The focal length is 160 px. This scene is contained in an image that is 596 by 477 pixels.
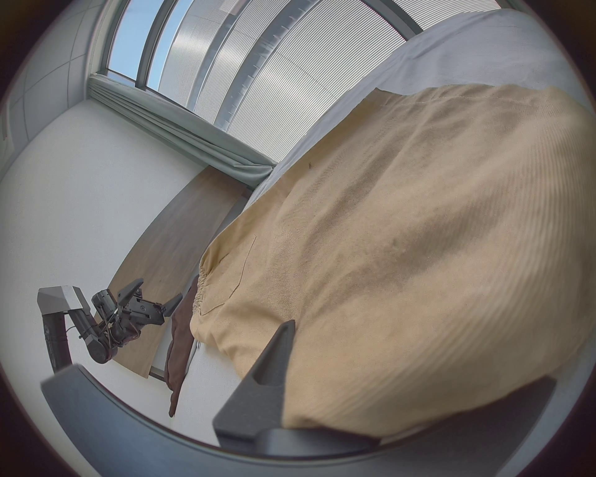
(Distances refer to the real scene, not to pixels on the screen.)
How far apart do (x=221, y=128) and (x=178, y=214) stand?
71.8cm

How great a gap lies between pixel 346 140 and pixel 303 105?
960 mm

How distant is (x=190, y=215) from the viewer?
963 mm

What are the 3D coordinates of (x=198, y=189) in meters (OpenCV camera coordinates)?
(-0.743, -0.375, 1.066)

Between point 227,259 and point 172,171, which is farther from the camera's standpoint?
point 172,171

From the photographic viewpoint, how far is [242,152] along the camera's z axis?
109.6cm

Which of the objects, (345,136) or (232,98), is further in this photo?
(232,98)

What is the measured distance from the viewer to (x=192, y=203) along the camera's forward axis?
39.47 inches

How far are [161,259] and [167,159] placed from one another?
2.824 ft

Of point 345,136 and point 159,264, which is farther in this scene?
point 159,264

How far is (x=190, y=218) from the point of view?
952mm

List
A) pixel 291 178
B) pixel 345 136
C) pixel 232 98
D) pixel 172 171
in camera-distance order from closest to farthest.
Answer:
pixel 345 136 < pixel 291 178 < pixel 232 98 < pixel 172 171

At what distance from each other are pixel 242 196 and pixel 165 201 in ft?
1.984

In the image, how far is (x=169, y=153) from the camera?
3.426ft

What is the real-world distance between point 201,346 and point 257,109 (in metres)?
1.287

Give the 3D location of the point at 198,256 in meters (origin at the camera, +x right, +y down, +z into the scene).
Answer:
(-0.601, 0.106, 0.888)

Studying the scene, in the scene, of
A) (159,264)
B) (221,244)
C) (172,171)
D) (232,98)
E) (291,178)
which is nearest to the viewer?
(291,178)

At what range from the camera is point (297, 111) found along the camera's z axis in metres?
0.898

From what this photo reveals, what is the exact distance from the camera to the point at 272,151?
3.726 feet

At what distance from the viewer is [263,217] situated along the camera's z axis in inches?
13.31

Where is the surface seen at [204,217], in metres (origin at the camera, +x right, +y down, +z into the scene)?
(-0.641, -0.152, 1.021)

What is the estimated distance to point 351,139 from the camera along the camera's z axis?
8.51 inches

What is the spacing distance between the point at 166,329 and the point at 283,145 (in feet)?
4.545
